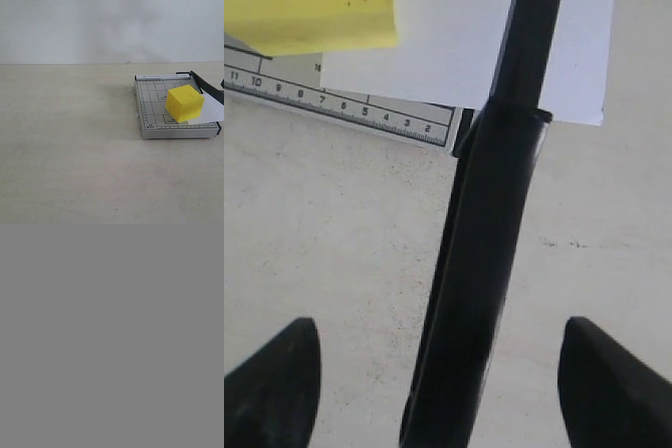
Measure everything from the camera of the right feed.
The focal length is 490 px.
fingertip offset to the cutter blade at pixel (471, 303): 1 cm to the right, 2 cm up, 2 cm back
